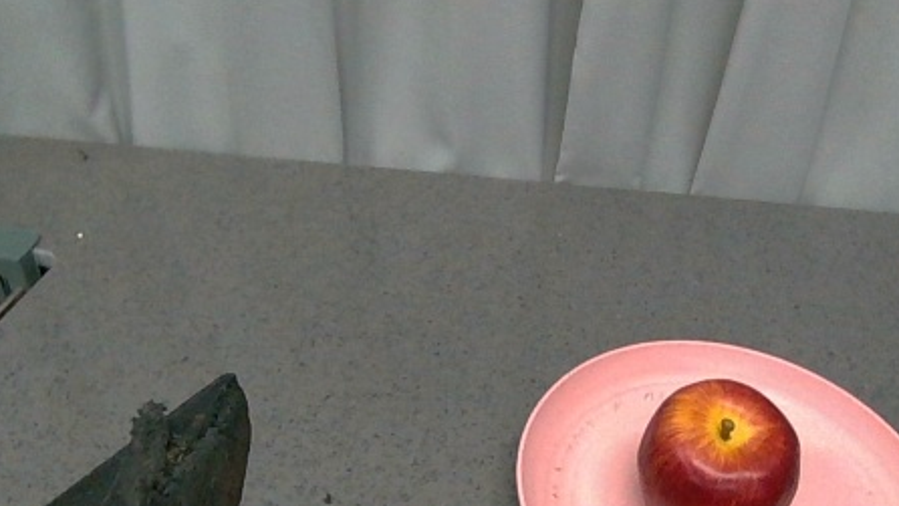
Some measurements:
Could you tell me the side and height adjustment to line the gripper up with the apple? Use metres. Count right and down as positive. [0.092, 0.203]
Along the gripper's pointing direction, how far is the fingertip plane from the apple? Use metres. 0.208
